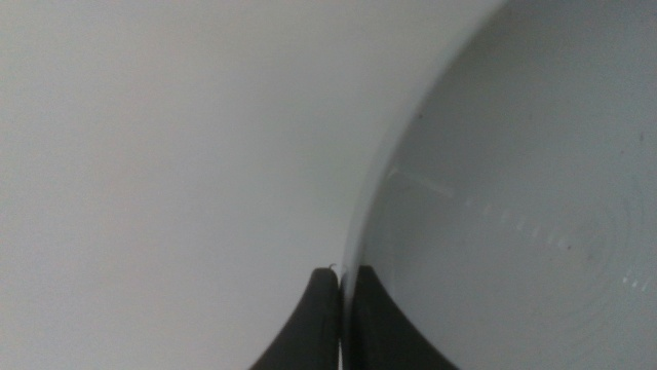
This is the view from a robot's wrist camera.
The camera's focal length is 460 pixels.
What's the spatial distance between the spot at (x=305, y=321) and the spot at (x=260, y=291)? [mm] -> 124
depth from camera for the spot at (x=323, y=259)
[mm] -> 211
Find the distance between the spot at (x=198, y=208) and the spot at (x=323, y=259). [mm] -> 60
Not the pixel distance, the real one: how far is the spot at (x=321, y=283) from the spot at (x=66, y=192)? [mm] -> 134
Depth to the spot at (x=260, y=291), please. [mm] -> 208
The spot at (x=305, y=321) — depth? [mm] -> 89
